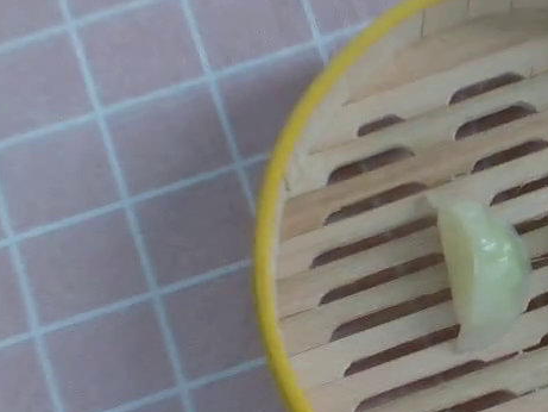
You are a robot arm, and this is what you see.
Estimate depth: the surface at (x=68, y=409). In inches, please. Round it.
17 in
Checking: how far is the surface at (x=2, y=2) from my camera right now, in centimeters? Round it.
47 cm
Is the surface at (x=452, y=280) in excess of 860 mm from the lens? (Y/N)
N
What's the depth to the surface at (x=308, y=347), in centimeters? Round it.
38 cm
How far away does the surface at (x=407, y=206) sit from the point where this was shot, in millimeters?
389 mm
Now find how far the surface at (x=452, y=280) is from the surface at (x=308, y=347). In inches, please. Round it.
2 in
